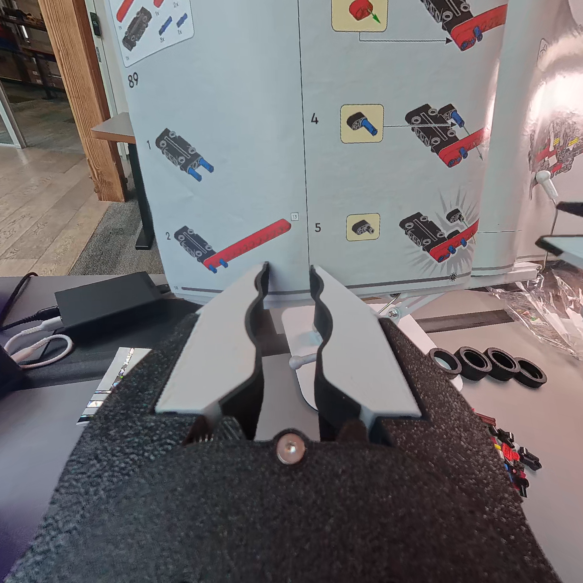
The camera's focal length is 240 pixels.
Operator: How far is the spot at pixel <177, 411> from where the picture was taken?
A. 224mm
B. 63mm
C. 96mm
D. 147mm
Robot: B.
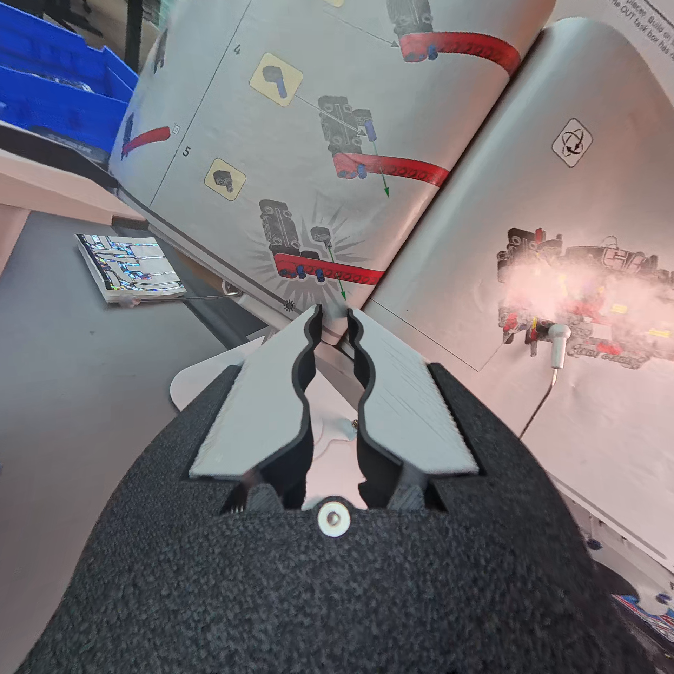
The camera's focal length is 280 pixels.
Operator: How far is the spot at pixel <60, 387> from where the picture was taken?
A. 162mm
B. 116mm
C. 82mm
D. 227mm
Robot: D.
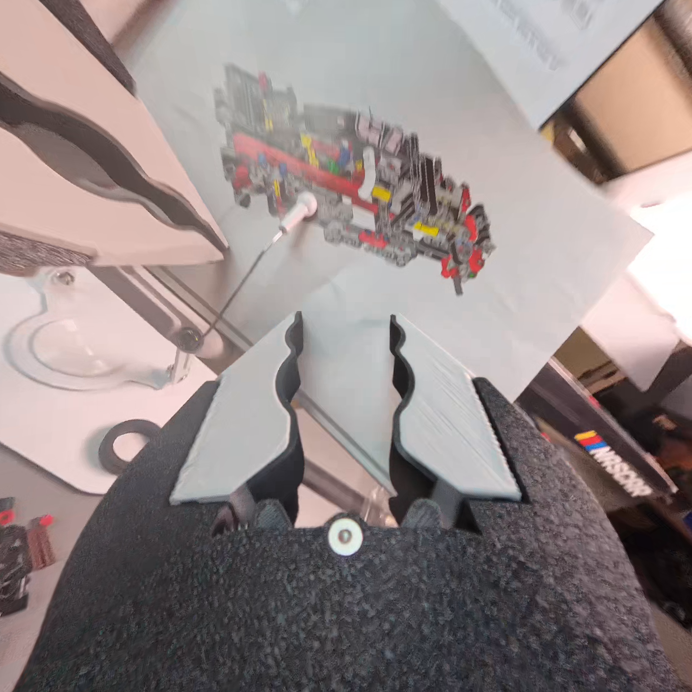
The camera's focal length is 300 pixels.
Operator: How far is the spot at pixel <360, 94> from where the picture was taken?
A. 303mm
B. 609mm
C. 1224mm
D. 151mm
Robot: D.
